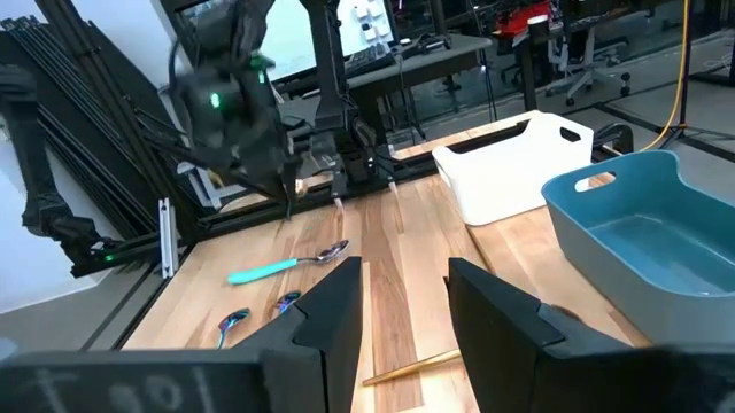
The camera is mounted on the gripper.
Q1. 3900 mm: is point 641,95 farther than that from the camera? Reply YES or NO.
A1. NO

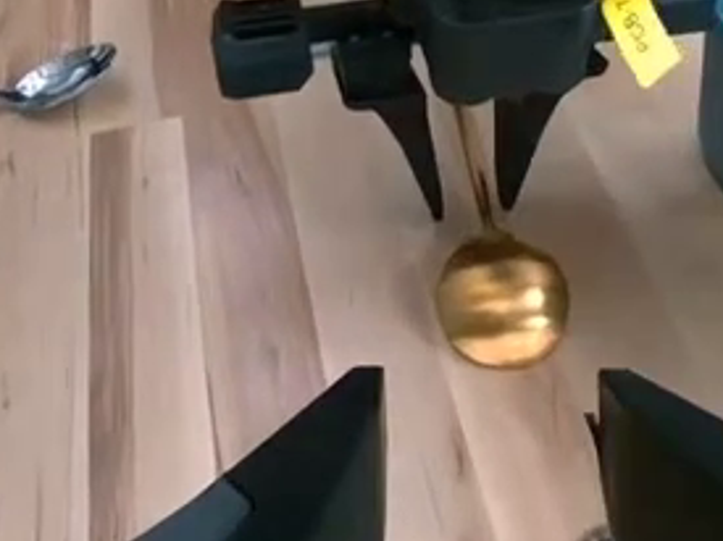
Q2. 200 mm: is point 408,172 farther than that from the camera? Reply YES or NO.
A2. YES

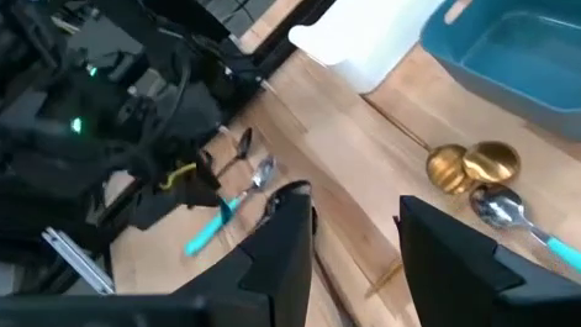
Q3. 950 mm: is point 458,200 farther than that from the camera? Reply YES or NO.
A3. NO

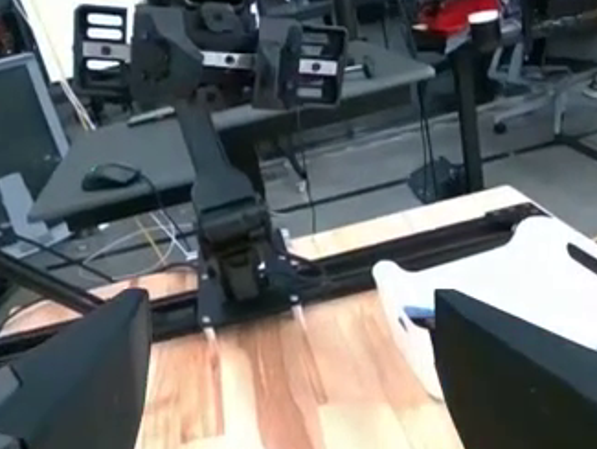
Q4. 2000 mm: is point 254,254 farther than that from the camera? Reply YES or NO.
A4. NO

